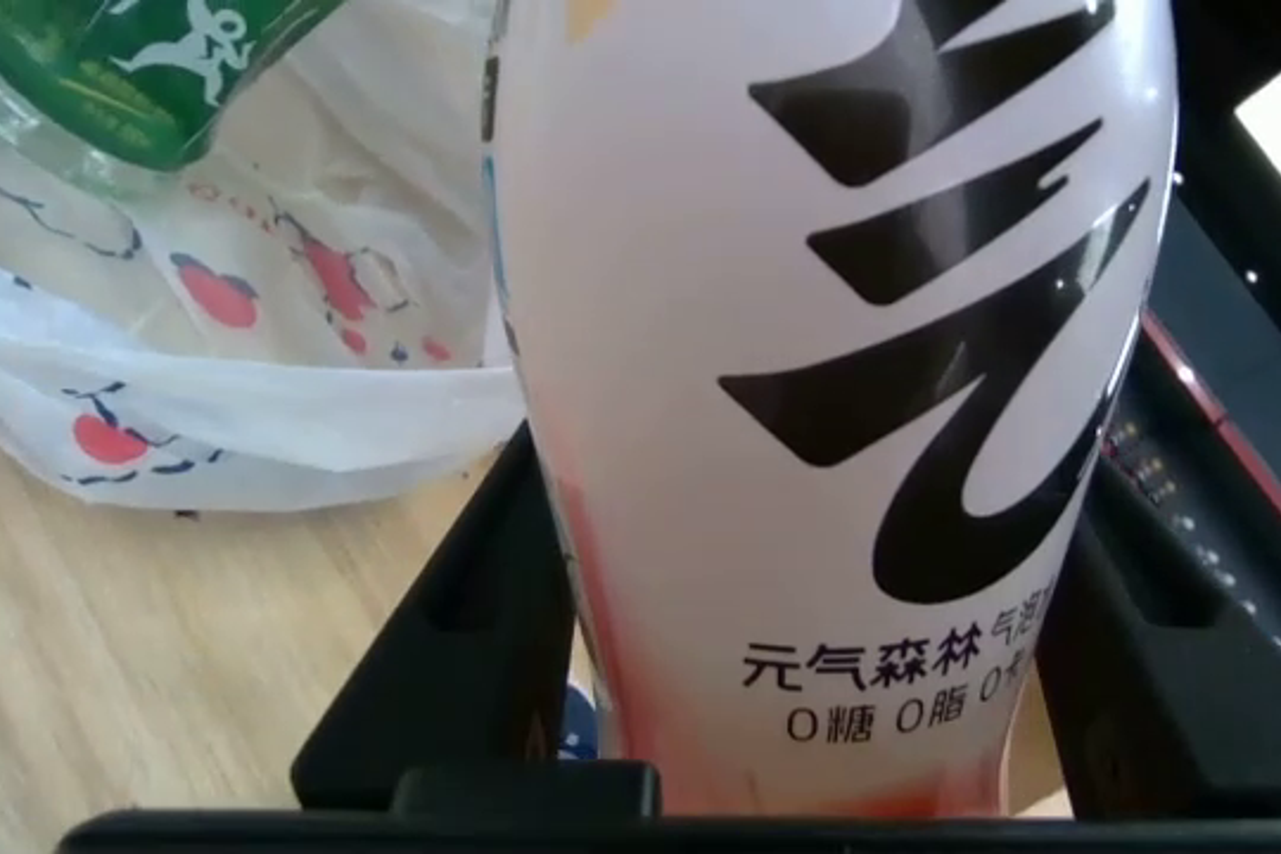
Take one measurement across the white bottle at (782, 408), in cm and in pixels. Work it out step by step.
Actual span ≈ 5.3 cm
Endpoints: (527, 408), (1111, 408)
Apparent span = 1111 − 527 = 584 px
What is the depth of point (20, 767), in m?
0.148
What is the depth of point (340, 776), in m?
0.064
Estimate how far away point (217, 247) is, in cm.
28.6
